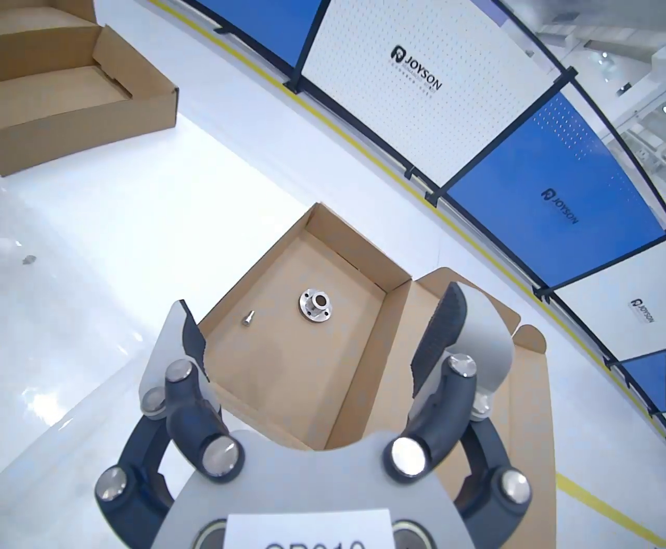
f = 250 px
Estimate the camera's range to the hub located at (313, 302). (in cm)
about 36.4 cm
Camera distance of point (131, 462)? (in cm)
about 6.7 cm
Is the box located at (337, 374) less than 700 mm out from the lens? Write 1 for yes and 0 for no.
1
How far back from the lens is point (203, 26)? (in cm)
about 167.4 cm
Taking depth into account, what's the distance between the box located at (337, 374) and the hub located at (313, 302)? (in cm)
about 10.4 cm
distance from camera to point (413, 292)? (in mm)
about 389 mm
